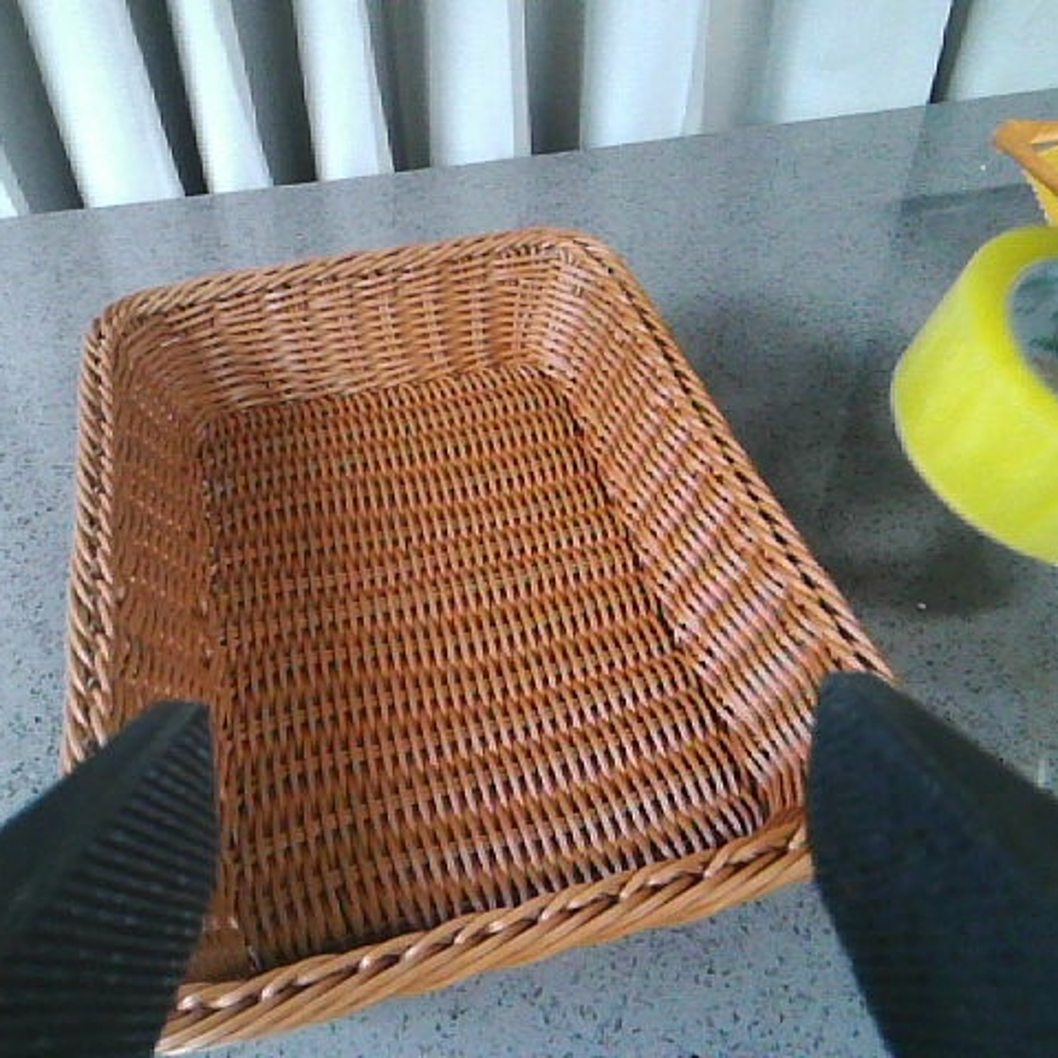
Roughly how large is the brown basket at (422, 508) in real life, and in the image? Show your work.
Actual size ~ 24.1 cm
Edge pixels: (66, 701), (776, 506)
Apparent size = sqrt((776 - 66)**2 + (701 - 506)**2) = 736 px
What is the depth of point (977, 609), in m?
0.44
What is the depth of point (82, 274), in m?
0.62
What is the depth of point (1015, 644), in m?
0.42
